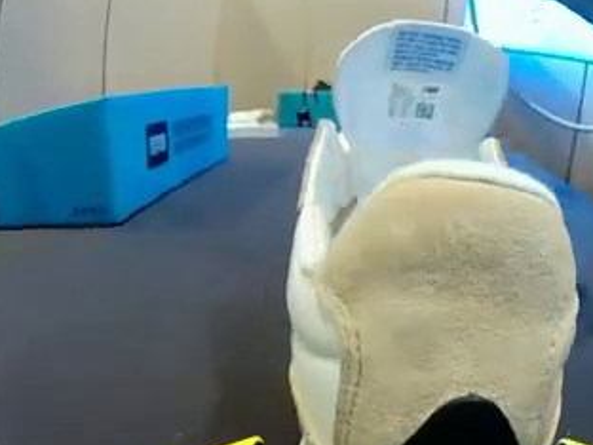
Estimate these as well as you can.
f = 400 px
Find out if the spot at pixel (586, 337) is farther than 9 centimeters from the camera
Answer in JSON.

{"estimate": true}

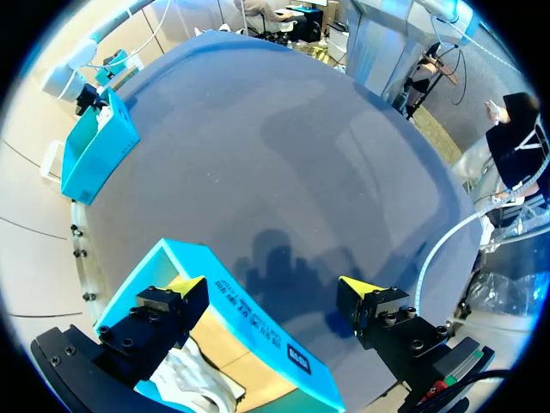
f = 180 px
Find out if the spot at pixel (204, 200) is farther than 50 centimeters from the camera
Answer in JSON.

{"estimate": false}

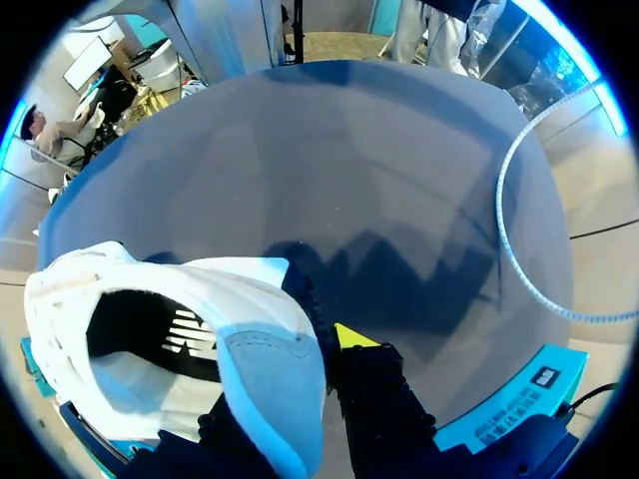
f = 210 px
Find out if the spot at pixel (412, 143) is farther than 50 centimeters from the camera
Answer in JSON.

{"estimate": false}

